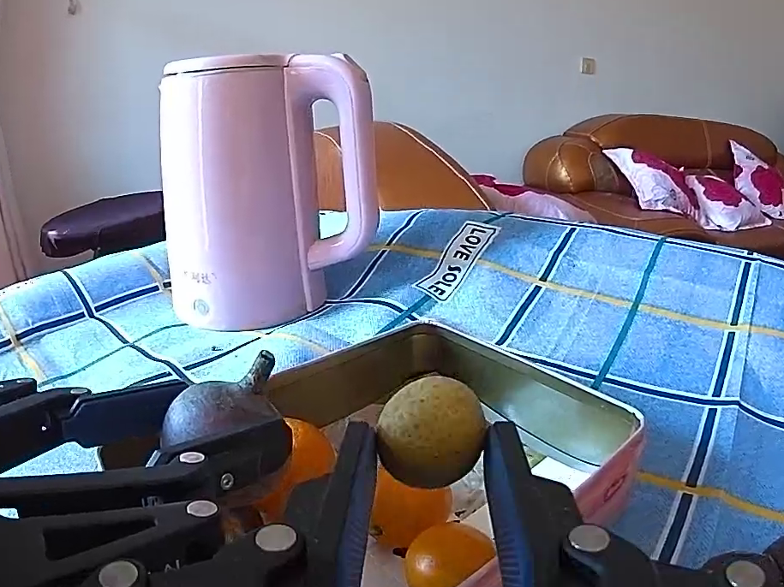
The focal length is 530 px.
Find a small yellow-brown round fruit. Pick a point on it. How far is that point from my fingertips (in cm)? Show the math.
Where the fingertips would meet: at (429, 446), depth ≈ 12.9 cm
Small yellow-brown round fruit: at (430, 428), depth ≈ 11.5 cm
Ahead = object depth − fingertip depth = 11.5 − 12.9 = -1.4 cm
Right of the fingertips ≈ 0.0 cm
Down from the fingertips ≈ -0.8 cm
Total distance = √(ahead² + right² + down²) = √((-1.4)² + 0.0² + (-0.8)²) = 1.6 cm
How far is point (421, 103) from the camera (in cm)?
229.8
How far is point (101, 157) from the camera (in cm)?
187.1
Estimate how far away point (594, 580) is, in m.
0.07
